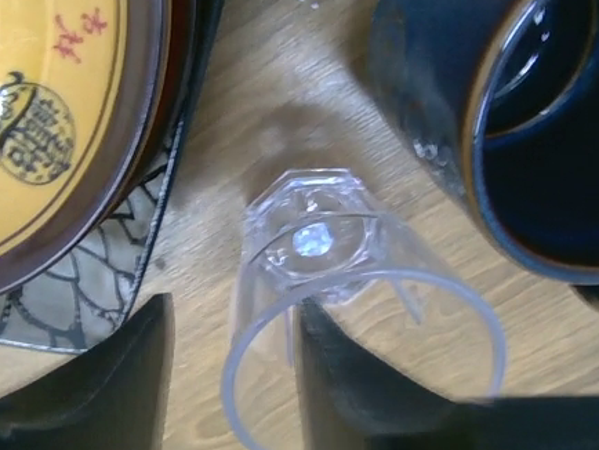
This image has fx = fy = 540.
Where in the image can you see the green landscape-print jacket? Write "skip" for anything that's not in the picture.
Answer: skip
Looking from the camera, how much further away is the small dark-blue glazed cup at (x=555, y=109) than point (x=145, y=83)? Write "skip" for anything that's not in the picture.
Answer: 0.042 m.
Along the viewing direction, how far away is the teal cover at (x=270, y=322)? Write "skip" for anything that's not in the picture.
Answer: skip
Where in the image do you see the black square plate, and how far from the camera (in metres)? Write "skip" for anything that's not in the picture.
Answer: (x=93, y=302), 0.155 m
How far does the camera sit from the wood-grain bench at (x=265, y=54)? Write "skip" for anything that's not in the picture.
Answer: 0.153 m.
